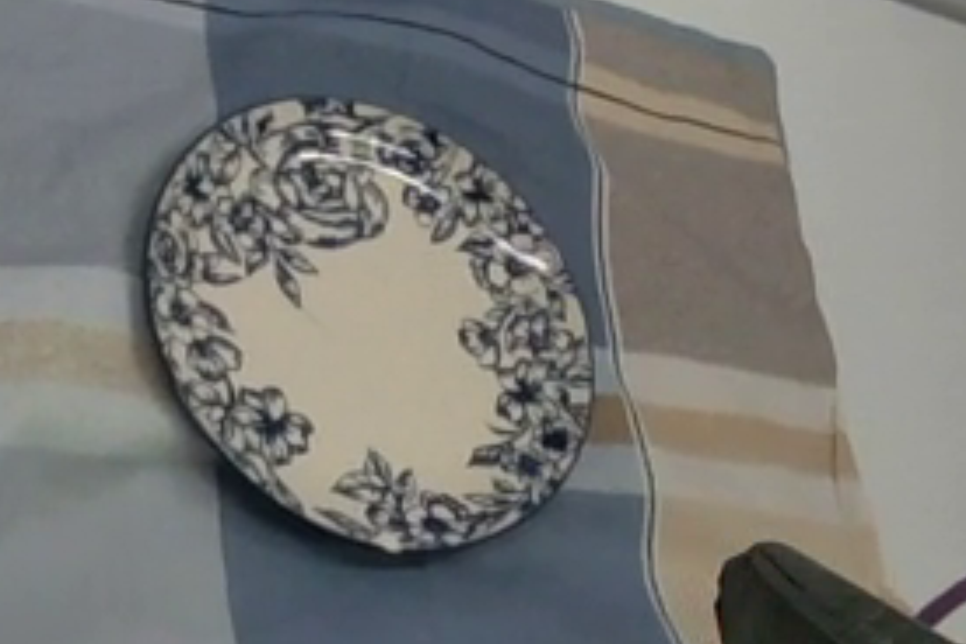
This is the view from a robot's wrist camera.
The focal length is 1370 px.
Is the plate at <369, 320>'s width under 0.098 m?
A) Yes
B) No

B)

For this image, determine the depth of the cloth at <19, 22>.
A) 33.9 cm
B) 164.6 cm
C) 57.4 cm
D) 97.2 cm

C)

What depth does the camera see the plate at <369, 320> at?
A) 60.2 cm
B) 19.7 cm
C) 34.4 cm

A)

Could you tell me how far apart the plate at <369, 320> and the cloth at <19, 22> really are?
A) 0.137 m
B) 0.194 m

B)

